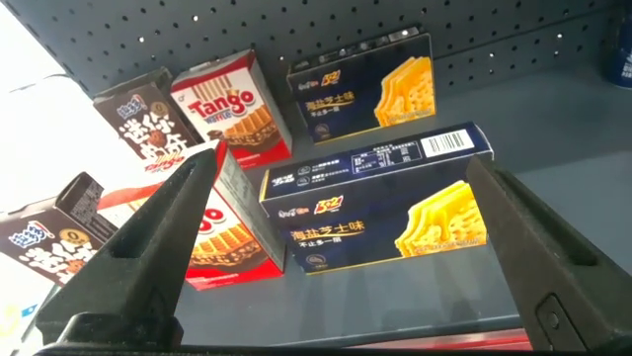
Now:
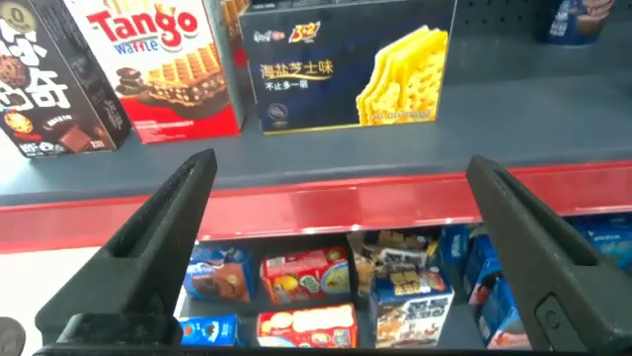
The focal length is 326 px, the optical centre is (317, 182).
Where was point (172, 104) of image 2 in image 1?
[216, 266]
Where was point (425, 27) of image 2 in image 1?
[460, 181]
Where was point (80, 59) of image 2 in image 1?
hidden
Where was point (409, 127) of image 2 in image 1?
[457, 251]
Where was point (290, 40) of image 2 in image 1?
[315, 212]
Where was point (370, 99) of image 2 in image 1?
[410, 240]
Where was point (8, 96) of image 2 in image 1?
hidden
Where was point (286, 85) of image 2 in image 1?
[320, 242]
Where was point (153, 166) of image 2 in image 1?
[209, 322]
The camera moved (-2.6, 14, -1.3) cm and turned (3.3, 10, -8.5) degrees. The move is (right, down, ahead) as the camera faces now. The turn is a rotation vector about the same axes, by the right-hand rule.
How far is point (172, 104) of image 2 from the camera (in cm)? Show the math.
Match in image 1: (216, 266)
Lens distortion: small
Without the rotation = (216, 266) rotated by (-3.3, -10, 8.5) degrees = (133, 272)
Parallax in y = 272 - 104 = 168 px
Pixels from centre = 272 - 182 = 90 px
Depth = (focal length * move down - pixels from centre * move ahead) / parallax = (326 * 14 - 90 * (-1.3)) / 168 = (4564 - (-117)) / 168 = 4681 / 168 = 27.9 cm
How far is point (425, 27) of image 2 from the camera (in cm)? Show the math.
Match in image 1: (460, 181)
Lens distortion: small
Without the rotation = (460, 181) rotated by (-3.3, -10, 8.5) degrees = (394, 215)
Parallax in y = 215 - 27 = 188 px
Pixels from centre = 215 - 182 = 33 px
Depth = (focal length * move down - pixels from centre * move ahead) / parallax = (326 * 14 - 33 * (-1.3)) / 188 = (4564 - (-42.9)) / 188 = 4606.9 / 188 = 24.5 cm
